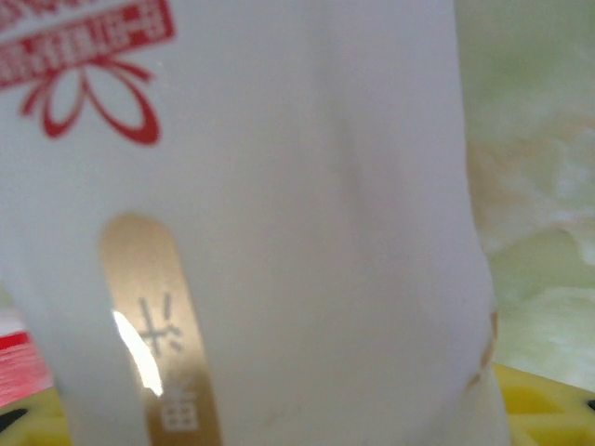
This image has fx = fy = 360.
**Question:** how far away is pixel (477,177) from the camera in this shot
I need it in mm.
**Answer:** Maybe 150 millimetres.

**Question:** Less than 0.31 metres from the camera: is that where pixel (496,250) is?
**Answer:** Yes.

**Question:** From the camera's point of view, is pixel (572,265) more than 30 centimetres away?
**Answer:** No.

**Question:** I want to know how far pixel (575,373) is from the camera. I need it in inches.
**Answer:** About 5.8 inches.

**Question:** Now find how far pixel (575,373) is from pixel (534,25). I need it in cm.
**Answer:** That's roughly 14.2 centimetres.

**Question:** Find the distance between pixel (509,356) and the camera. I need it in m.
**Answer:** I'd estimate 0.154 metres.

